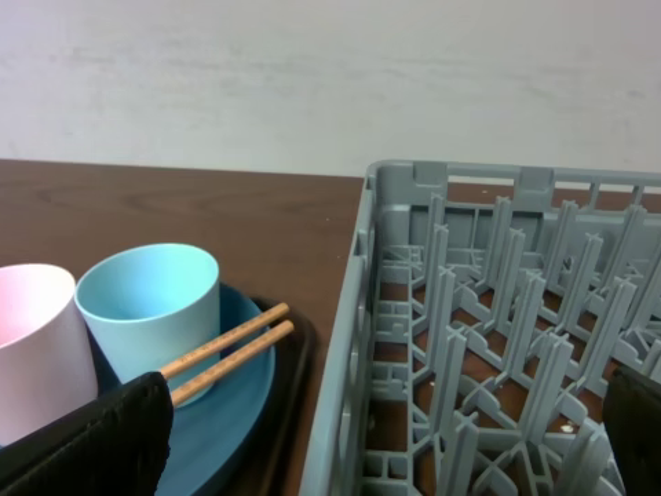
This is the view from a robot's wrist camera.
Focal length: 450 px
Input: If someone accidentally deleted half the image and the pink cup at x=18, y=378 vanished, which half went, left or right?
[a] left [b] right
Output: [a] left
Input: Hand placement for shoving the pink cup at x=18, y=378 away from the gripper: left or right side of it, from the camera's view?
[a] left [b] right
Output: [b] right
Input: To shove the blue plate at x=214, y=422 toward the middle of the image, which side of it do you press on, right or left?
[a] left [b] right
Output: [a] left
